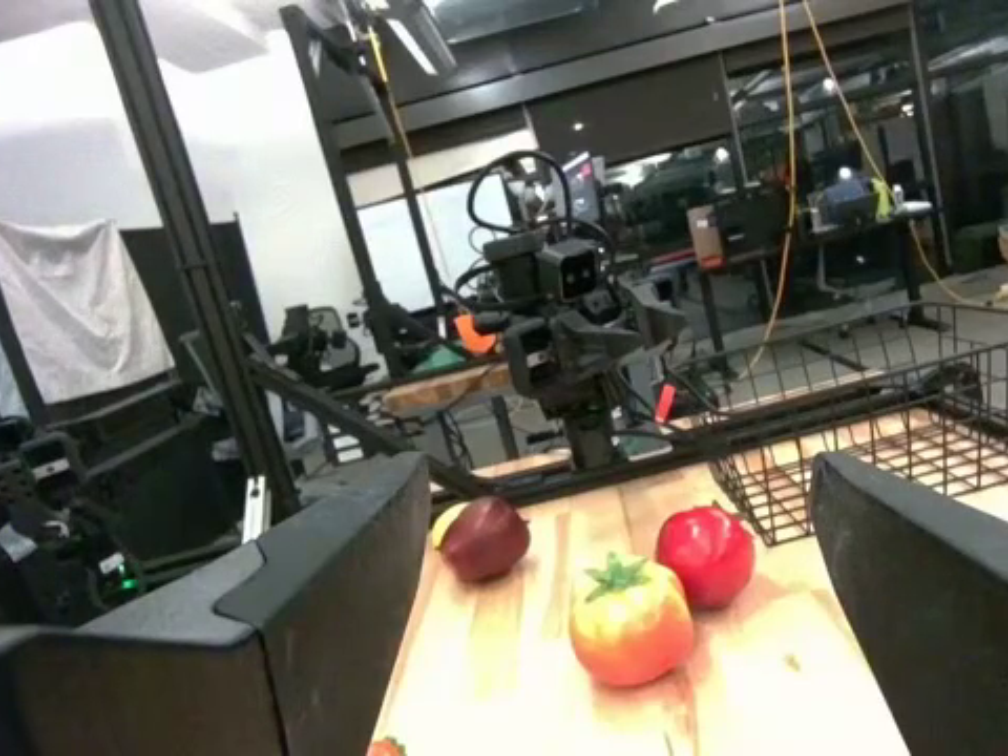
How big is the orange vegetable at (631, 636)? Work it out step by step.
Physical size ≈ 7.1 cm
Edges: (631, 561), (631, 685)
Size in the image = 685 - 561 = 124 px
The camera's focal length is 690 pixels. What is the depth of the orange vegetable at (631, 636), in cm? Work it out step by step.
Depth = focal length · physical size / size in the image = 690 · 7.1 / 124 = 39.5 cm
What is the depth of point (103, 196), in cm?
320.3
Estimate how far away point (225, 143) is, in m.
3.38
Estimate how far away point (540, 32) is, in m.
4.22
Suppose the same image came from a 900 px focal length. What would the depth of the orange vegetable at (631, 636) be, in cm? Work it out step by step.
Depth = focal length · physical size / size in the image = 900 · 7.1 / 124 = 51.5 cm
